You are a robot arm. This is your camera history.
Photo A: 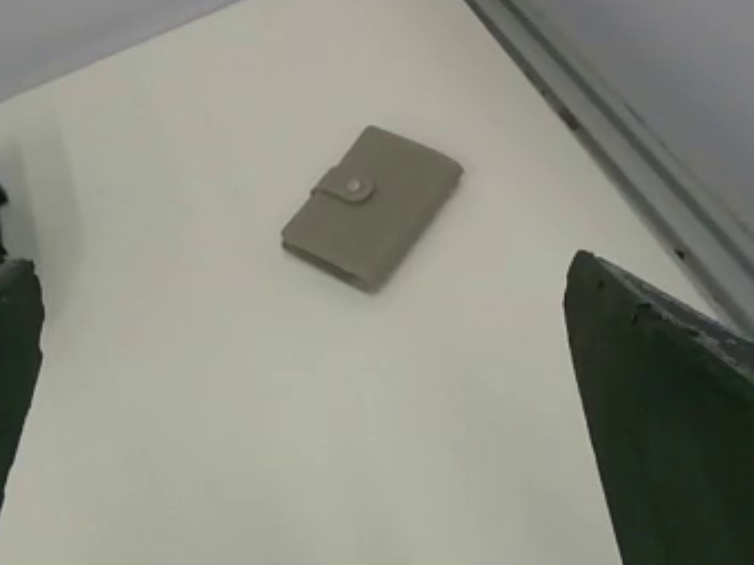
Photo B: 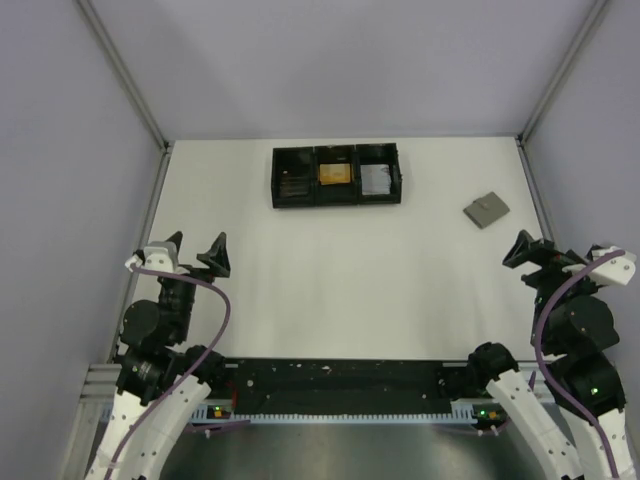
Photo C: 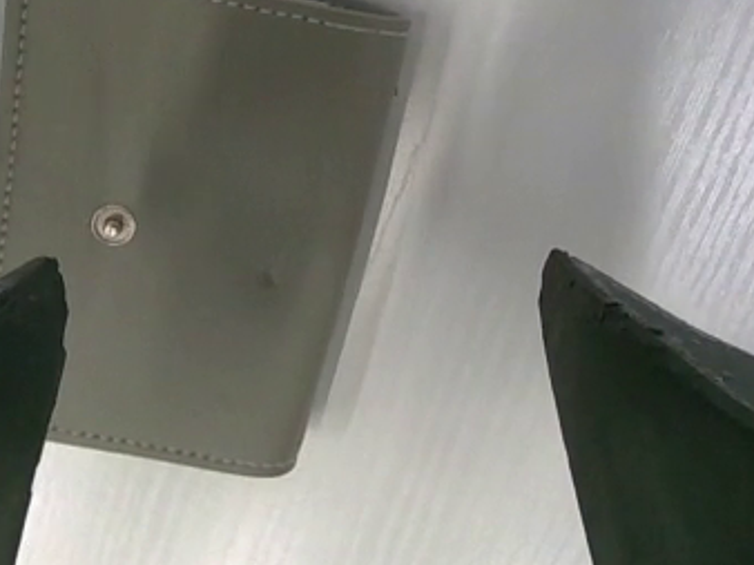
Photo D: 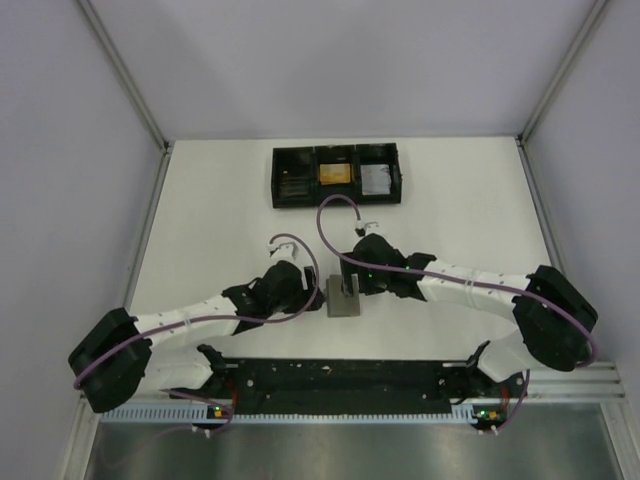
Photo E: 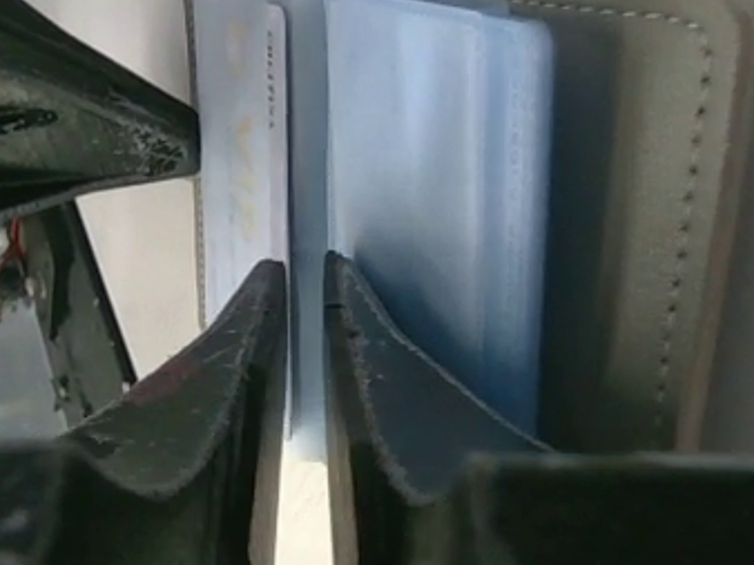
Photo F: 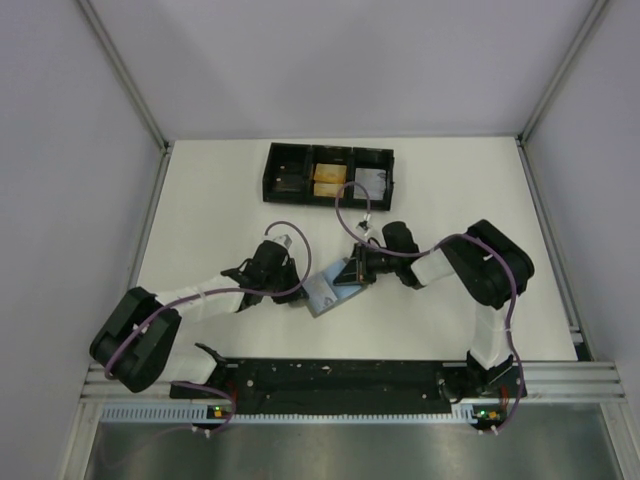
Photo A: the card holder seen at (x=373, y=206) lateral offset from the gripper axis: 3.4cm to the right
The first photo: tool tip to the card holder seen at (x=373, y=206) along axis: 25.9cm
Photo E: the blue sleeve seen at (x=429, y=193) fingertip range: 3.9cm
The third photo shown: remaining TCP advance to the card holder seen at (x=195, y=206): 2.6cm
